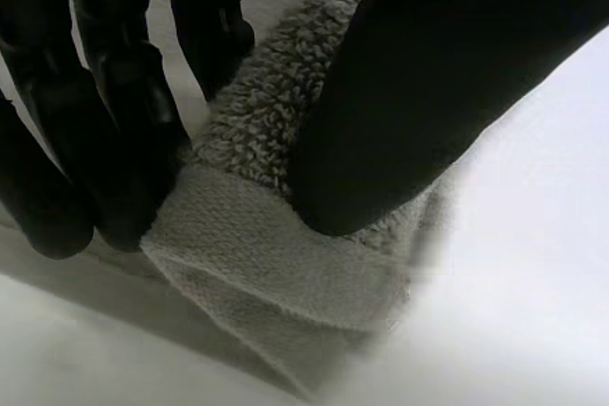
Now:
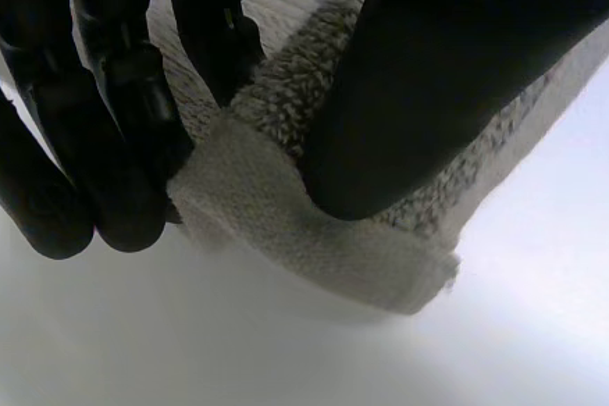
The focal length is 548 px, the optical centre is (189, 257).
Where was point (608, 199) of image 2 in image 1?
[568, 219]
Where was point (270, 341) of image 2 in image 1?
out of view
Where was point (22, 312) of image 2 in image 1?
out of view
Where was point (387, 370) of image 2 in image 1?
out of view
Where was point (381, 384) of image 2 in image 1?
out of view
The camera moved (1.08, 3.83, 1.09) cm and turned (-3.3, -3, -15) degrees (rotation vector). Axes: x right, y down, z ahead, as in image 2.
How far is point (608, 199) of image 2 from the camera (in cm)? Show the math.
In image 1: (568, 219)
Lens distortion: small
Corrected for the turn = (568, 219) rotated by (3.3, 3, 15) degrees = (613, 293)
Disparity in y = 293 − 199 = 94 px
Pixels from centre = 293 − 257 = 36 px
Depth = (focal length × move down − pixels from centre × move ahead) / disparity = (548 × 3.83 − 36 × 1.09) / 94 = (2098.84 − 39.24) / 94 = 2059.6 / 94 = 21.9 cm
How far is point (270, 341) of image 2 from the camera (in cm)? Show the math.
In image 1: out of view, so can't triangulate
Estimated depth ≈ 21.0 cm
